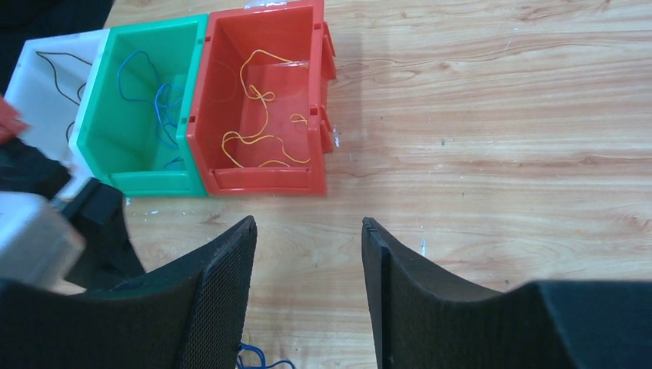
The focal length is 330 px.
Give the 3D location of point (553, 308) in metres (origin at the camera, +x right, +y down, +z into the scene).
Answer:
(0.023, 0.012, 0.032)

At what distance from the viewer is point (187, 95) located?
0.309 meters

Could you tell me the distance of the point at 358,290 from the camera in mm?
298

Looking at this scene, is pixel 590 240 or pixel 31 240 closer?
pixel 31 240

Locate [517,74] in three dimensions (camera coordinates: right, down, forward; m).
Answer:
(0.194, -0.108, 0.327)

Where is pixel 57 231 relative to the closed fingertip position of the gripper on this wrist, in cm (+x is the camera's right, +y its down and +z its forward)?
(-7.3, -0.5, -5.1)

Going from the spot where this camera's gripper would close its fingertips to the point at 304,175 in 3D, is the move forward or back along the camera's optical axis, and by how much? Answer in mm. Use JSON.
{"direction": "forward", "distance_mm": 149}

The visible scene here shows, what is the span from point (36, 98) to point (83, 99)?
0.351 ft

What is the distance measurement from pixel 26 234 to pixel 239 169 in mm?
224

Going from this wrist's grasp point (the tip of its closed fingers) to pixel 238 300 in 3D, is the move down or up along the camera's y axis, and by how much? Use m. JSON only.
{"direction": "down", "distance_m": 0.021}

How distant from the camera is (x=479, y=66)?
1.112 ft

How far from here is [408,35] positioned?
36.9cm

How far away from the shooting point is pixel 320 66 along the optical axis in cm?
28.9

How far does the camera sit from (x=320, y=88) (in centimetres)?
28.3

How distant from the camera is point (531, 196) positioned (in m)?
0.291

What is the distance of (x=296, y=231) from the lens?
0.328 metres

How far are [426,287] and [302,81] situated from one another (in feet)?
1.121

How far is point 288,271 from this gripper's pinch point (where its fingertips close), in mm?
182

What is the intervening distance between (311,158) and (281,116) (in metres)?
0.108

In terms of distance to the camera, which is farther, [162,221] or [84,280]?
[162,221]

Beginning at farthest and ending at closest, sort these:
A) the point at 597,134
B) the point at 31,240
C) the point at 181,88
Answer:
the point at 181,88 → the point at 597,134 → the point at 31,240

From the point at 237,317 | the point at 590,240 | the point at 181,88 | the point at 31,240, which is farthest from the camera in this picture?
the point at 181,88

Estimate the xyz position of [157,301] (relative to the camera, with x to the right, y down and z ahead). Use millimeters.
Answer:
(-29, 21, 58)

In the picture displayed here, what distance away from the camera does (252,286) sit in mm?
320

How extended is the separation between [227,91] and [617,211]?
1.225ft

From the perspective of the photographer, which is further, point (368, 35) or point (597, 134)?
point (368, 35)

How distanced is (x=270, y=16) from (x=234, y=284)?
29.3cm
